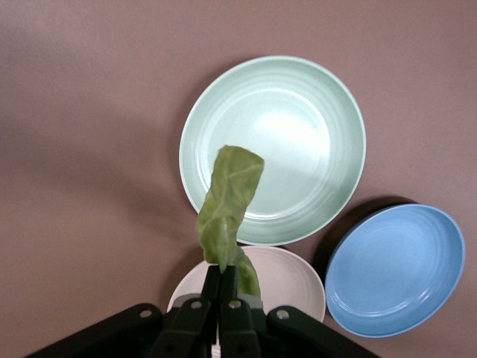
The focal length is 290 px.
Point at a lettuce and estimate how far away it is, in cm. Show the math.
Location: (227, 205)
Edge pixels: (227, 265), (231, 145)
Span in the image = √((231 - 227)² + (265 - 145)²) = 120 px
Real span ≈ 6.3 cm
Distance = focal length · real span / span in the image = 290 · 6.3 / 120 = 15.2 cm
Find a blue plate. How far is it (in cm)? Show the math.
Location: (395, 271)
Edge pixels: (333, 316), (456, 224)
Span in the image = √((456 - 333)² + (316 - 224)²) = 154 px
Real span ≈ 19.4 cm
Distance = focal length · real span / span in the image = 290 · 19.4 / 154 = 36.5 cm
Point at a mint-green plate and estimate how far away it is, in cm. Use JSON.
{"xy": [276, 142], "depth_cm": 31.5}
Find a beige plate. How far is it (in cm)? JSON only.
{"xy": [298, 278], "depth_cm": 36.6}
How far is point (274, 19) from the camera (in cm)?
28.4
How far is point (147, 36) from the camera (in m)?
0.270
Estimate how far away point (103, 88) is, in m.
0.275
